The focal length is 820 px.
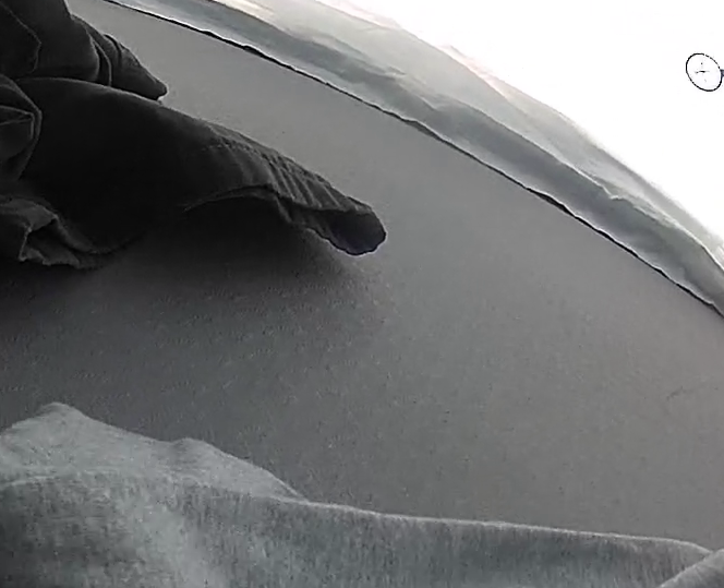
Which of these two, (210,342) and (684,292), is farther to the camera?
(684,292)

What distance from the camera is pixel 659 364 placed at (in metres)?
0.436

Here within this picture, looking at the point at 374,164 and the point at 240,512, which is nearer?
the point at 240,512

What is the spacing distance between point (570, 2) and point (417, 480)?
403mm

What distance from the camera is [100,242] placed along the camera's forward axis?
29.1 cm

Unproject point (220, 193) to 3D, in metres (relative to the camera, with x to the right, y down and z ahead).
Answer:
(-0.048, -0.036, 0.285)

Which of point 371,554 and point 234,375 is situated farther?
point 234,375

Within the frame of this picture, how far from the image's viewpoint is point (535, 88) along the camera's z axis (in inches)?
22.77

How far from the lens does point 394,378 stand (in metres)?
0.314

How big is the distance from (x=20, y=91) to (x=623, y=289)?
363 mm

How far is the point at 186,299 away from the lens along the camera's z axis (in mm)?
301

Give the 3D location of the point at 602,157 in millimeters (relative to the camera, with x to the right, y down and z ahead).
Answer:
(178, -105, 580)

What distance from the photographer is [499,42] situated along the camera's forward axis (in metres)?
0.571

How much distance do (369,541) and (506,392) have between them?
15.7 cm

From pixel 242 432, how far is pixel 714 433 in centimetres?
27.5

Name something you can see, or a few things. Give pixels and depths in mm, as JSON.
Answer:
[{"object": "hoodie sleeve", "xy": [282, 576], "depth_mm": 179}]

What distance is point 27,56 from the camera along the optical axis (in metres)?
0.277

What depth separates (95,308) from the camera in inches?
10.87
